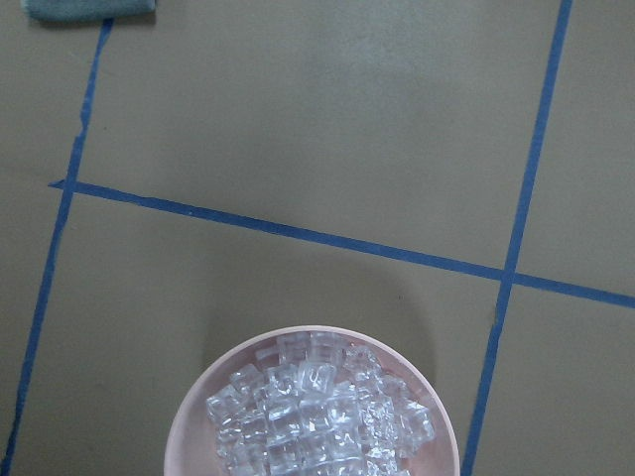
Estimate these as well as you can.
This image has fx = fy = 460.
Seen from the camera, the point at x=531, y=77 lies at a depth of 41.2 centimeters.
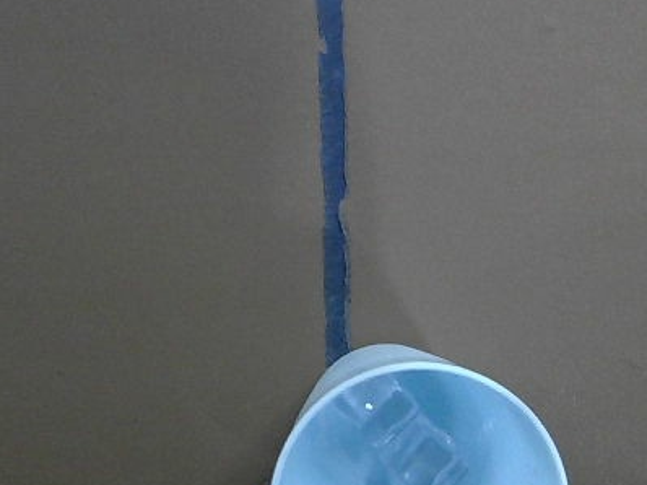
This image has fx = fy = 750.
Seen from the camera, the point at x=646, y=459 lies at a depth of 28.1 centimeters.
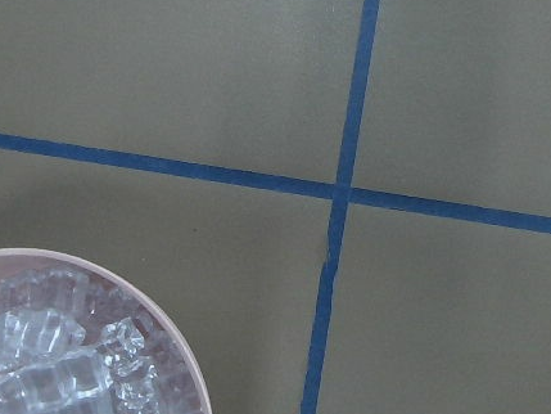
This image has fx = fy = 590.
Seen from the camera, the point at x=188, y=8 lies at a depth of 39.7 centimeters.
